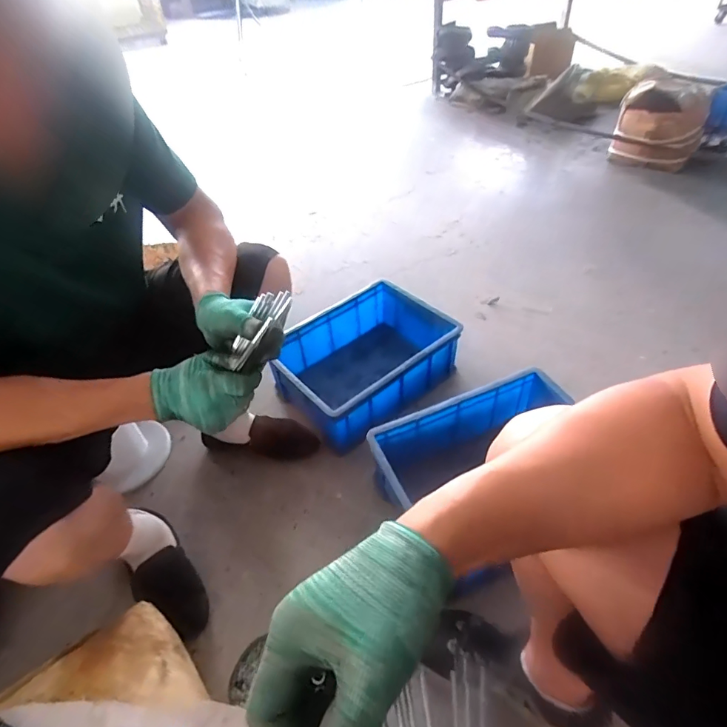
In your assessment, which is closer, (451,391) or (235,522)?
(235,522)

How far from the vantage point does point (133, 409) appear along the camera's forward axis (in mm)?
563

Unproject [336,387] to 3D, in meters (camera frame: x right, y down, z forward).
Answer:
(-0.070, 0.062, 1.170)

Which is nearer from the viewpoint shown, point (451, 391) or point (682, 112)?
point (451, 391)

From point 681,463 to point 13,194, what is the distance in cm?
80.9

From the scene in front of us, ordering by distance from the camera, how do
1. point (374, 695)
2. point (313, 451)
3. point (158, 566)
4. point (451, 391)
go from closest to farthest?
point (374, 695) → point (158, 566) → point (313, 451) → point (451, 391)

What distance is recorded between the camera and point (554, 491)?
0.306 metres

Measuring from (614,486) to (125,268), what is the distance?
27.83 inches

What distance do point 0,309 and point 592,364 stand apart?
46.68 inches

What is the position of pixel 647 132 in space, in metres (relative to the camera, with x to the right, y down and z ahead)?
(1.163, -0.948, 1.847)

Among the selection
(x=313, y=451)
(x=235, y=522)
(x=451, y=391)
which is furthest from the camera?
(x=451, y=391)

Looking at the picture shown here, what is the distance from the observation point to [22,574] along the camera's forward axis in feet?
1.606

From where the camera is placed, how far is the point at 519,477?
297 millimetres

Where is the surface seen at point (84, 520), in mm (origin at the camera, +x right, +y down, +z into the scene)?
(-337, 190, 544)

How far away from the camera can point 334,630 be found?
23.9 cm

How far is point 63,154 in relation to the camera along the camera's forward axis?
2.063 feet

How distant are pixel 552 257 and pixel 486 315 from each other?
45.6 centimetres

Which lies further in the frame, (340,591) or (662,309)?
(662,309)

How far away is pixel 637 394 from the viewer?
0.322 metres

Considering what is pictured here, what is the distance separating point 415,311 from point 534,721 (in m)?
0.884

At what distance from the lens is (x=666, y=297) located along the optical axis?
1.278m

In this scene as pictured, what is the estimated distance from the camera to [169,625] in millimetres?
728

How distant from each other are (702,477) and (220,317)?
0.491 meters
